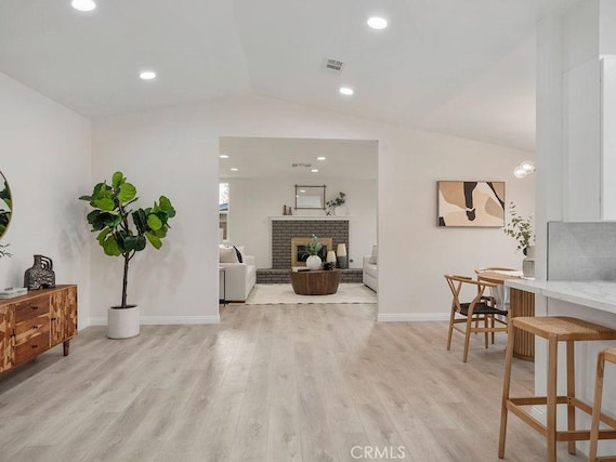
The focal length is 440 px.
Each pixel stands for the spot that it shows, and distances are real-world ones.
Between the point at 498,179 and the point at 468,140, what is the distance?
0.66m

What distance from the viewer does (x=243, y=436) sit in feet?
8.14

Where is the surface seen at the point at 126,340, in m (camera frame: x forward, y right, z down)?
(4.66, -1.91, 1.15)

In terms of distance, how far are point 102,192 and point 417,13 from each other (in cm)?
346

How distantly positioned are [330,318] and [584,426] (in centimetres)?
357

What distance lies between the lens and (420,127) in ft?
18.0

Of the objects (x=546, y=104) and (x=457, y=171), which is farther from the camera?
(x=457, y=171)

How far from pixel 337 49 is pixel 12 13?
230cm

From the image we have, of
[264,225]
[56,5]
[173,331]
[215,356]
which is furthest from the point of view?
[264,225]

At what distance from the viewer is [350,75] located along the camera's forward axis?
422 centimetres

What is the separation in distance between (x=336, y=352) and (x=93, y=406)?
2.08 meters

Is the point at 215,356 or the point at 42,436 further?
the point at 215,356

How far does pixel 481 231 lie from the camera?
18.7 feet

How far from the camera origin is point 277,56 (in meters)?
4.13

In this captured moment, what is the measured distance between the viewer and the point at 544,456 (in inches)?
88.0

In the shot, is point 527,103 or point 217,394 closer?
point 217,394

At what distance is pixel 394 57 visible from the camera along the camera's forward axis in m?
3.66

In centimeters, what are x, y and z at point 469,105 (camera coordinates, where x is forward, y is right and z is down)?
(446, 165, -128)

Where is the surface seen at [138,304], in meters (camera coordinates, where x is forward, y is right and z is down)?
(5.34, -2.04, 0.89)

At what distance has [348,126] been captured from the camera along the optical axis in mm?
5541

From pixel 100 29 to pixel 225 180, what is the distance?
697 centimetres

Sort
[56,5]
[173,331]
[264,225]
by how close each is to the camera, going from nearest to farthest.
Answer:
1. [56,5]
2. [173,331]
3. [264,225]

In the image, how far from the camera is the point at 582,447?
7.51 ft
